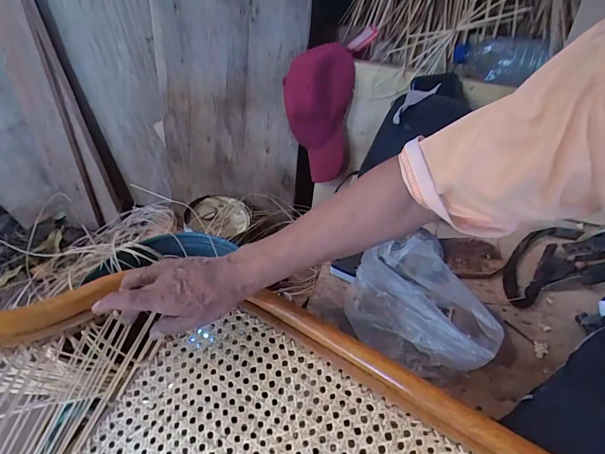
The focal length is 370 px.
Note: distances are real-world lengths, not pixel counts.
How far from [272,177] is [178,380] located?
60.1 cm

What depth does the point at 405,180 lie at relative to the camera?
1.149ft

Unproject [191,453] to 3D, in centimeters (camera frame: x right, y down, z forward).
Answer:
(-11.7, 23.8, 38.8)

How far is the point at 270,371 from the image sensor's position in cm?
41.8

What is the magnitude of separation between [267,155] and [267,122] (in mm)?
79

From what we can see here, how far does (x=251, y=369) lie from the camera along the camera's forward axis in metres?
0.42

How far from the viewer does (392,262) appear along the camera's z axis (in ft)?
1.74

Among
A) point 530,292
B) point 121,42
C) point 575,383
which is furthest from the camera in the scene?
point 121,42

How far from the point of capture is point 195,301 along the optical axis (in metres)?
0.38

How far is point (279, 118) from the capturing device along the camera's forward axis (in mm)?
887

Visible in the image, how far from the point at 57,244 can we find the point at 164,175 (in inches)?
17.85

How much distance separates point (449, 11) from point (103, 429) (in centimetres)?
85.7

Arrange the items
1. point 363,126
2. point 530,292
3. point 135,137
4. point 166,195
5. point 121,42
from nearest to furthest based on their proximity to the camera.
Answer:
point 530,292, point 363,126, point 121,42, point 135,137, point 166,195

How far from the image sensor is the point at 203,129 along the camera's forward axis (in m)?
0.93

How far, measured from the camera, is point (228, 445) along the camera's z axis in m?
0.39

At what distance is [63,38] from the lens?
974 mm

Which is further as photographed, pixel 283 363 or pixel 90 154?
pixel 90 154

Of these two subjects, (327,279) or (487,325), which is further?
(327,279)

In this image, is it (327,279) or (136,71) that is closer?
(327,279)

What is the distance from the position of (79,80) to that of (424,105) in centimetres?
94.9

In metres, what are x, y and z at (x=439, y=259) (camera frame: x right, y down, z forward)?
(0.198, 0.047, 0.534)

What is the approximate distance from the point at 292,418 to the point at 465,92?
0.62 meters

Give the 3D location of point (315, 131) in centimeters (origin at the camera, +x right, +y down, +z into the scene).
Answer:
(2.6, -19.6, 76.1)
